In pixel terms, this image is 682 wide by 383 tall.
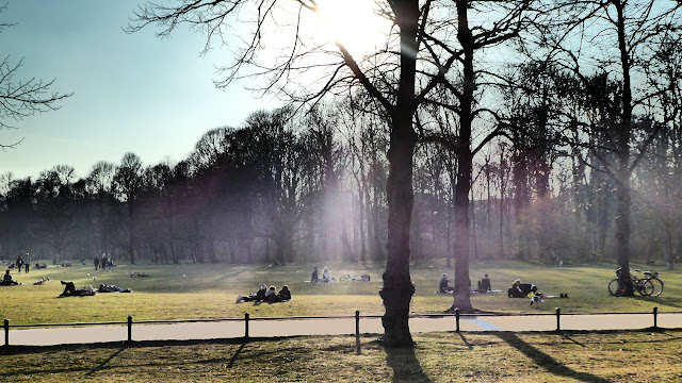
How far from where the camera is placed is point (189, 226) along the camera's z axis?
2638 inches

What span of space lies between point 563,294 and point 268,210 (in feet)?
122

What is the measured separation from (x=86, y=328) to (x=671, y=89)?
15600mm

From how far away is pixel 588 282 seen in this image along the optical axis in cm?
3216

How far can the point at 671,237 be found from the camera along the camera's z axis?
157ft

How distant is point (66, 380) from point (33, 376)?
860 mm

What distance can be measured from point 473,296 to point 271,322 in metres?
12.4

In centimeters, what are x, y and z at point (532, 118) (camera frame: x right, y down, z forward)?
(571, -218, 1692)

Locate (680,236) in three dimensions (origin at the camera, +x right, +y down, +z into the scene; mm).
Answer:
(31254, 4171, 52156)

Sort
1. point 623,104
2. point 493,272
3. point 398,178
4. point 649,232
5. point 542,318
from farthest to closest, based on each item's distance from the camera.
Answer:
point 649,232, point 493,272, point 623,104, point 542,318, point 398,178

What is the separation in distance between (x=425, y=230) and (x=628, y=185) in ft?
125

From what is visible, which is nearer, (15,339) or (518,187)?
(15,339)

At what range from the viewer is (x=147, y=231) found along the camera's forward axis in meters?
77.1

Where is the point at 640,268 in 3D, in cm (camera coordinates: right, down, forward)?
(2359, 607, 4453)

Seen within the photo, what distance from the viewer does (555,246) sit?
54.4 meters

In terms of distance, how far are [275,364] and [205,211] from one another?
52070 millimetres

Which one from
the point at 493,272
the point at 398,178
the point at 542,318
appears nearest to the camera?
the point at 398,178

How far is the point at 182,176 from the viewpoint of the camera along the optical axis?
6925cm

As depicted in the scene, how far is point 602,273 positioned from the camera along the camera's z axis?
129 feet

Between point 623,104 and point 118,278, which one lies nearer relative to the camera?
point 623,104

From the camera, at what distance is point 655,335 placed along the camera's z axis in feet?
47.5

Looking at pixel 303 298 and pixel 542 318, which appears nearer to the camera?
pixel 542 318

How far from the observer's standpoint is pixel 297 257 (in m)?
72.4
